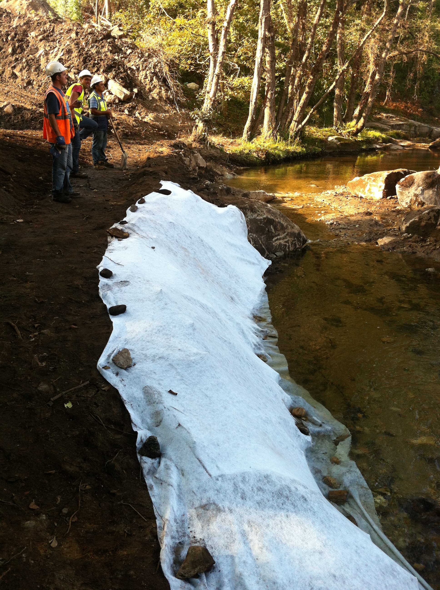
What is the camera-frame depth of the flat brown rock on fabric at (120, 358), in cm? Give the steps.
Edges: (112, 362), (130, 352)
Physical span across the line of sight ≈ 12.3 cm
Span in the image = √((130 - 112)² + (362 - 352)²) = 21 px
Focal length ≈ 440 px
Distance = focal length × physical span / span in the image = 440 × 12.3 / 21 = 257.7 cm
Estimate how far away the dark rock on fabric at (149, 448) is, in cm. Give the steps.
Edges: (151, 435), (151, 458)
Physical span across the line of sight ≈ 12.2 cm
Span in the image = 458 - 435 = 23 px
Distance = focal length × physical span / span in the image = 440 × 12.2 / 23 = 233.4 cm
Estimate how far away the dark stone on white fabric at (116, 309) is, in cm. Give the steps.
Edges: (108, 312), (126, 307)
Physical span across the line of sight ≈ 13.5 cm
Span in the image = √((126 - 108)² + (312 - 307)²) = 19 px
Distance = focal length × physical span / span in the image = 440 × 13.5 / 19 = 312.6 cm
